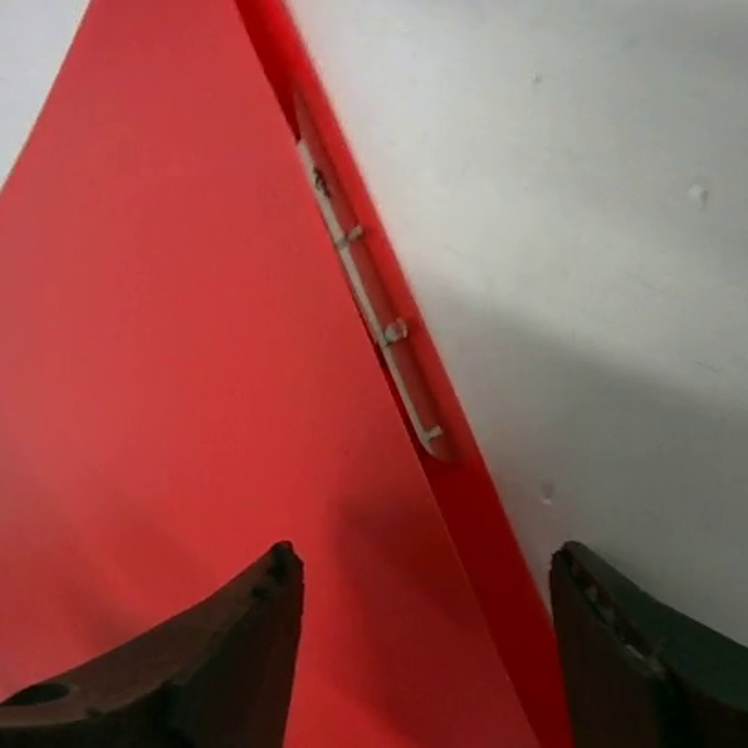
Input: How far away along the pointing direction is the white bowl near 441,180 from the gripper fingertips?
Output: No white bowl in this image
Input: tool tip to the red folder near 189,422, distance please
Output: 9.7 cm
